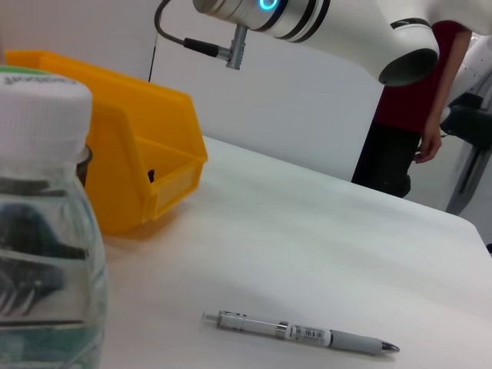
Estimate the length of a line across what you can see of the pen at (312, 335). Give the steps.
Actual size: about 14.9 cm
Edge pixels: (202, 316), (398, 351)
Apparent size = sqrt((398 - 202)^2 + (351 - 316)^2) = 199 px
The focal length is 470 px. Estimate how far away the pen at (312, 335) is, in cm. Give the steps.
Distance = focal length * actual size / apparent size = 470 * 14.9 / 199 = 35.2 cm
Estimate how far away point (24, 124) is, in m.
0.12
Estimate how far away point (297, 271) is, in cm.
44.5
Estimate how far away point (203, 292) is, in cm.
37.5
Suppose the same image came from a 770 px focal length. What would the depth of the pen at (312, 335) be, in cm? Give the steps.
Distance = focal length * actual size / apparent size = 770 * 14.9 / 199 = 57.7 cm
